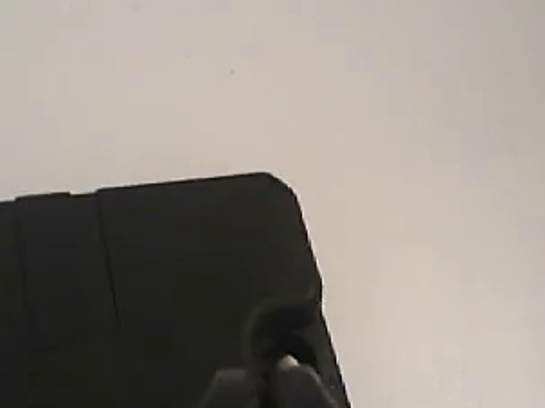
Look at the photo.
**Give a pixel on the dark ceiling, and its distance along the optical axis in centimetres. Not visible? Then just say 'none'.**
none

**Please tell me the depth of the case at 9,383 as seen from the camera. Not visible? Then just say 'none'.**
36.3 centimeters

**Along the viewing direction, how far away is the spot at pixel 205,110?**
54.7 centimeters

